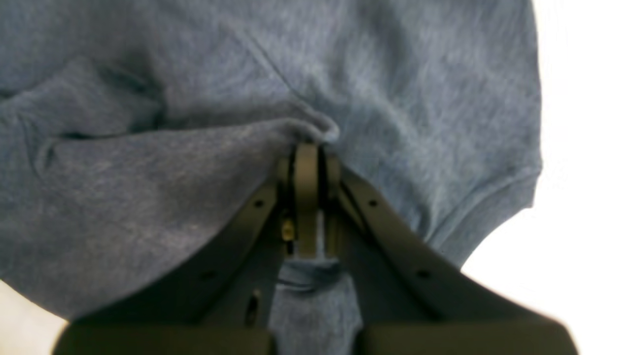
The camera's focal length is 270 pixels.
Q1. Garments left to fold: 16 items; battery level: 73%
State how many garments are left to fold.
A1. There are 16 items left to fold.

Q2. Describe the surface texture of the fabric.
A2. It looks soft and slightly mottled, with folds and wrinkles.

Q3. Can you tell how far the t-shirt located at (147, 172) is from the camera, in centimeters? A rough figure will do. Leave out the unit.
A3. 12

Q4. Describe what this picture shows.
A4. A dark gripper reaches down onto a crumpled blue-grey piece of fabric lying on a bright white surface.

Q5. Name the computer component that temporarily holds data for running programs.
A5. RAM

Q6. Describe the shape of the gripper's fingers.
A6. Narrow and tapering towards the tips

